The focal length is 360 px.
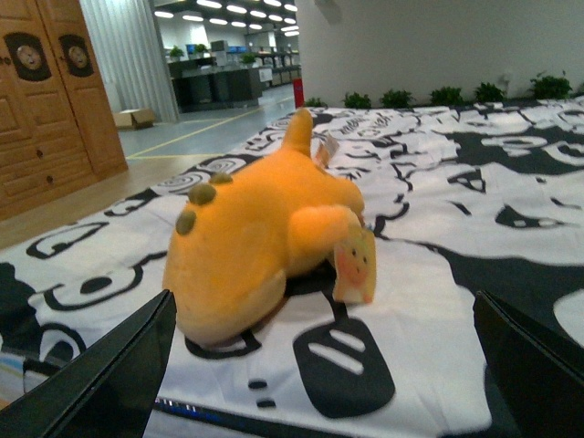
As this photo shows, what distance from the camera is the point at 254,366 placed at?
28.1 centimetres

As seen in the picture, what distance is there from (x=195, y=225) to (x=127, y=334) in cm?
19.9

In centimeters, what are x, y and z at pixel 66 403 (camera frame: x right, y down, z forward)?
(-3.9, 3.1, 6.2)

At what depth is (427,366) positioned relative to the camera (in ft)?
0.84

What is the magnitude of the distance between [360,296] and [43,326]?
1.072 feet

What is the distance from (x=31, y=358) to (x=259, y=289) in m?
0.27

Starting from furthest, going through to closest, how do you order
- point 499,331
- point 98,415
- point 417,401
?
point 417,401, point 499,331, point 98,415

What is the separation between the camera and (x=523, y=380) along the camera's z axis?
82 mm

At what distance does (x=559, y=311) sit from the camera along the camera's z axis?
0.958 feet

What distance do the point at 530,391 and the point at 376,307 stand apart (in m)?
0.24

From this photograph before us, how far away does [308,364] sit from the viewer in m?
0.27

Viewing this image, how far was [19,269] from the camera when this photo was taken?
1.435 feet

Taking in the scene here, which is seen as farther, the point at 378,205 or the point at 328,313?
the point at 378,205

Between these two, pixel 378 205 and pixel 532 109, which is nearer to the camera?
pixel 378 205

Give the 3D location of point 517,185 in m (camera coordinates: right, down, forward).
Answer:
(0.339, -0.056, 0.540)

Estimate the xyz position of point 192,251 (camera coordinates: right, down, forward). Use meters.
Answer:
(-0.074, 0.021, 0.271)

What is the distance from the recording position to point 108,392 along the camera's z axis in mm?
69

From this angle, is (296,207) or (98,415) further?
(296,207)

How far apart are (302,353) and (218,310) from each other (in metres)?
0.07

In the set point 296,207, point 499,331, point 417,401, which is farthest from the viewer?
point 296,207

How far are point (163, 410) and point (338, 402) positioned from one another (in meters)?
0.13

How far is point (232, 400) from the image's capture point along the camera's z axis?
26.3 centimetres

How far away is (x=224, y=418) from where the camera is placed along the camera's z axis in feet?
0.84
